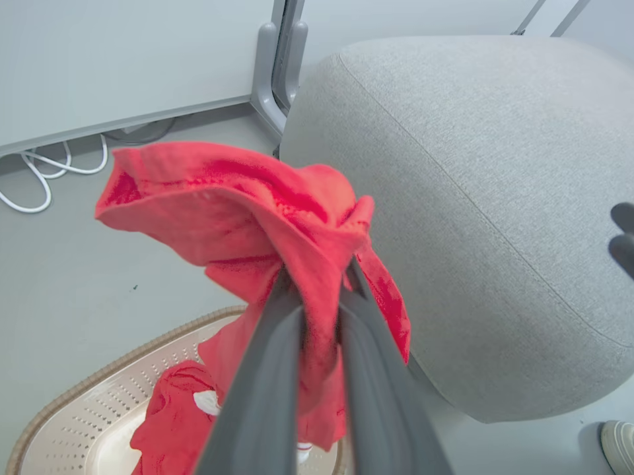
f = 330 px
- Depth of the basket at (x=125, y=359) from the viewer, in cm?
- About 34.2 centimeters
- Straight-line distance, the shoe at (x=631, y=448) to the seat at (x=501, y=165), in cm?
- About 61.7 centimeters
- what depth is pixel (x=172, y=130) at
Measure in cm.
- About 73.3 centimeters
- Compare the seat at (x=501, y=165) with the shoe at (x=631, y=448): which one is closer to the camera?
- The seat
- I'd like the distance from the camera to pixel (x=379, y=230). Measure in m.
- About 0.426 meters
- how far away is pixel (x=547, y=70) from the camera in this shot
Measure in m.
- About 0.522 meters
